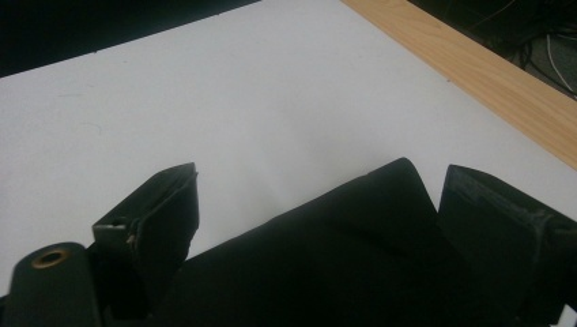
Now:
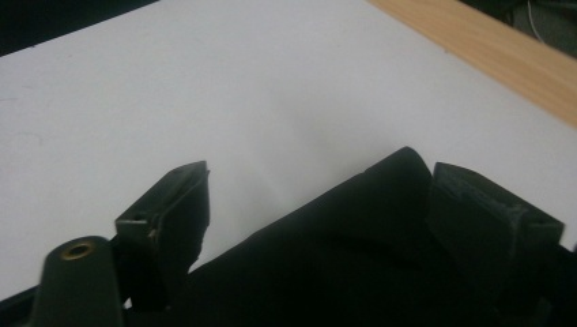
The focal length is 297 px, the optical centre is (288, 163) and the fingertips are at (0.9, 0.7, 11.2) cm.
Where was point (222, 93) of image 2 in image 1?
[247, 103]
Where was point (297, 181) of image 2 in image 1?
[299, 183]
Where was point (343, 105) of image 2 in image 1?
[349, 119]
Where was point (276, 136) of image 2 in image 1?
[285, 143]
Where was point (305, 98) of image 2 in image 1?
[316, 112]
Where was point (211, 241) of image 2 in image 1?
[217, 229]
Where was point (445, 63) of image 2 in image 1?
[447, 90]
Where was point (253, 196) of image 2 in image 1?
[256, 193]
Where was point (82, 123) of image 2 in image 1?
[133, 118]
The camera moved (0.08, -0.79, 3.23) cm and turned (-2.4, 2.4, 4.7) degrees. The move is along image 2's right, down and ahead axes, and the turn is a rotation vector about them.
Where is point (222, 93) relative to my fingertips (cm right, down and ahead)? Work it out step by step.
Same point in image 1: (247, 103)
Lens distortion: small
Corrected for the turn = (247, 103) rotated by (2.4, -2.4, -4.7) degrees = (228, 94)
Disparity in x = 228 - 222 = 6 px, too small to triangulate
Depth by eye: about 19.7 cm
Right of the camera = (x - centre x) * depth / focal length = (222 - 288) * 19.7 / 297 = -4.4 cm
Down from the camera = (y - centre y) * depth / focal length = (93 - 163) * 19.7 / 297 = -4.6 cm
Offset = (right, down, depth) - fingertips = (-4.4, -4.6, 19.7) - (0.9, 0.7, 11.2) = (-5.3, -5.3, 8.5) cm
Would the fingertips close on that exact spot? no
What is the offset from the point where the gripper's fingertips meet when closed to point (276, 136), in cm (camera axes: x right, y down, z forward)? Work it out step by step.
Same point in image 1: (285, 143)
Lens distortion: small
Corrected for the turn = (285, 143) rotated by (2.4, -2.4, -4.7) degrees = (270, 131)
Disparity in x = 270 - 276 = -6 px, too small to triangulate
Depth by eye: about 17.6 cm
Right of the camera = (x - centre x) * depth / focal length = (276 - 288) * 17.6 / 297 = -0.7 cm
Down from the camera = (y - centre y) * depth / focal length = (136 - 163) * 17.6 / 297 = -1.6 cm
Offset = (right, down, depth) - fingertips = (-0.7, -1.6, 17.6) - (0.9, 0.7, 11.2) = (-1.6, -2.3, 6.4) cm
Would the fingertips close on that exact spot? no
